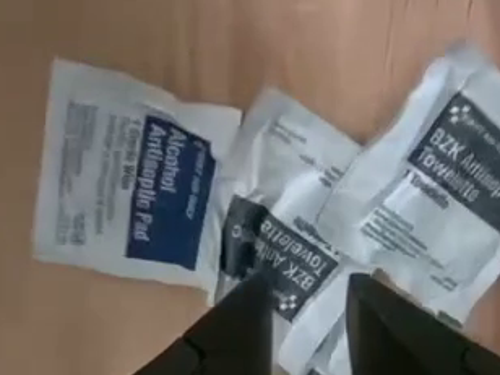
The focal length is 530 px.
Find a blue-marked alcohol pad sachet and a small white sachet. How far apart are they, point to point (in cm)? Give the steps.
Blue-marked alcohol pad sachet: at (138, 145), depth ≈ 12.6 cm
Small white sachet: at (455, 184), depth ≈ 13.1 cm
Gap in the image plane ≈ 7.8 cm
Depth gap = 13.1 - 12.6 = 0.5 cm
Distance = sqrt(gap in the image plane^2 + depth gap^2) = sqrt(7.8^2 + 0.5^2) = 7.8 cm
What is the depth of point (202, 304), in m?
0.137
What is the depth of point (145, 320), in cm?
13.7
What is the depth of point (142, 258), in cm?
13.2
